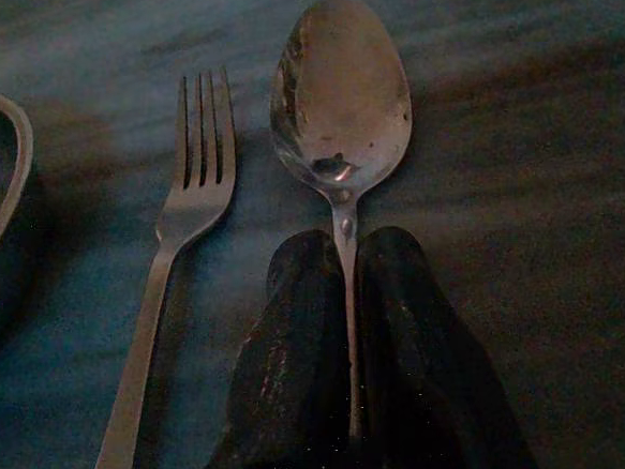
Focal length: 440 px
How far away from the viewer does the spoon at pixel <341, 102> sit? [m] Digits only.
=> 0.123
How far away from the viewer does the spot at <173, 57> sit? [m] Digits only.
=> 0.188
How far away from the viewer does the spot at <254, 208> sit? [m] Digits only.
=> 0.123
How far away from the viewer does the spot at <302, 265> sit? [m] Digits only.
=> 0.086
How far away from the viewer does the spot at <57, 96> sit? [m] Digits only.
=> 0.198
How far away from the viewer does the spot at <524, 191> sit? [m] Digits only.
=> 0.104
